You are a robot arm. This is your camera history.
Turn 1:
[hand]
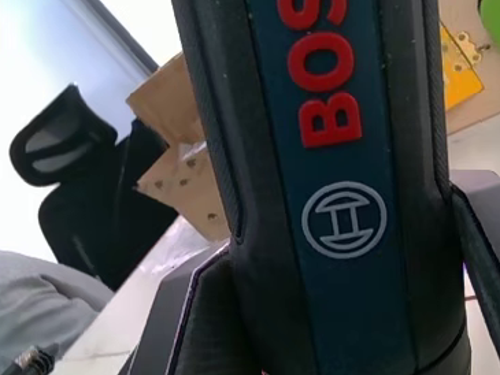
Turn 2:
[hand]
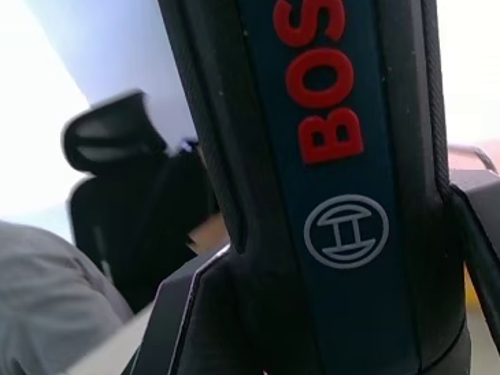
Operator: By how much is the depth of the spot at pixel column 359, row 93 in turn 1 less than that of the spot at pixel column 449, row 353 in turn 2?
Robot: 2.0 centimeters
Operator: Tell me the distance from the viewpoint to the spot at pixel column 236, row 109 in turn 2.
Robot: 6.4 centimeters
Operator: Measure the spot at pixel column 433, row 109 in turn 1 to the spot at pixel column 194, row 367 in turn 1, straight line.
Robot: 4.5 centimeters
